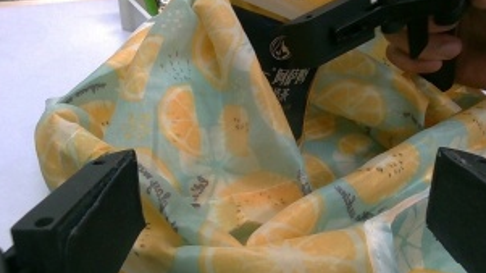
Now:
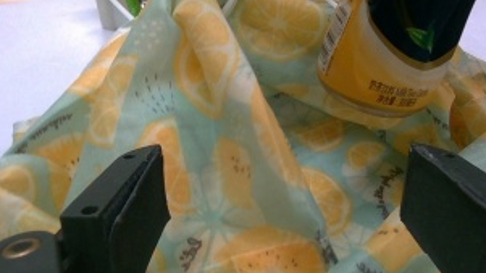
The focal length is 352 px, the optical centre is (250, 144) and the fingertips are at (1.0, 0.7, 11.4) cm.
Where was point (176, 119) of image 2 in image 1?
[191, 86]
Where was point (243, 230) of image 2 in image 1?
[241, 176]
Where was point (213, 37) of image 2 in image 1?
[223, 22]
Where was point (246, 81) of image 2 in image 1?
[247, 54]
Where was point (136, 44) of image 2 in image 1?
[163, 27]
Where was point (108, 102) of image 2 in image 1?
[139, 69]
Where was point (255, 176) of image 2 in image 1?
[252, 129]
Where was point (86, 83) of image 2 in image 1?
[118, 59]
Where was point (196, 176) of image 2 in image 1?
[205, 132]
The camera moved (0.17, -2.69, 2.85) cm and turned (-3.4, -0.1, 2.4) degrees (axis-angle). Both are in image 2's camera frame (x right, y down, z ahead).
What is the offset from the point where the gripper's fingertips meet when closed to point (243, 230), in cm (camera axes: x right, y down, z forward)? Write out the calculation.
In image 1: (241, 176)
Lens distortion: small
Without the rotation = (241, 176) rotated by (3.4, 0.1, -2.4) degrees = (243, 155)
Shift in y = 155 - 230 = -75 px
Pixels from centre = 155 - 144 = 11 px
Depth = (focal length × move down - pixels from centre × move ahead) / shift = (352 × (-2.69) - 11 × 2.85) / (-75) = (-946.88 - 31.35) / (-75) = -978.23 / (-75) = 13.0 cm
Right of the camera = (x - centre x) × depth / focal length = (243 - 250) × 13.0 / 352 = -0.3 cm
Down from the camera = (y - centre y) × depth / focal length = (230 - 144) × 13.0 / 352 = 3.2 cm
From the fingertips = (right, down, depth) - fingertips = (-0.3, 3.2, 13.0) - (1.0, 0.7, 11.4) = (-1.3, 2.5, 1.6) cm
Between the fingers? no
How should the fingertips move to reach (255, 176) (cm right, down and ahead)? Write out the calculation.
In image 1: (252, 129)
Lens distortion: small
Without the rotation = (252, 129) rotated by (3.4, 0.1, -2.4) degrees = (252, 108)
Shift in y = 108 - 176 = -68 px
Pixels from centre = 108 - 144 = -36 px
Depth = (focal length × move down - pixels from centre × move ahead) / shift = (352 × (-2.69) - (-36) × 2.85) / (-68) = (-946.88 - (-102.6)) / (-68) = -844.28 / (-68) = 12.4 cm
Right of the camera = (x - centre x) × depth / focal length = (255 - 250) × 12.4 / 352 = 0.2 cm
Down from the camera = (y - centre y) × depth / focal length = (176 - 144) × 12.4 / 352 = 1.1 cm
From the fingertips = (right, down, depth) - fingertips = (0.2, 1.1, 12.4) - (1.0, 0.7, 11.4) = (-0.8, 0.4, 1.0) cm
Between the fingers? maybe
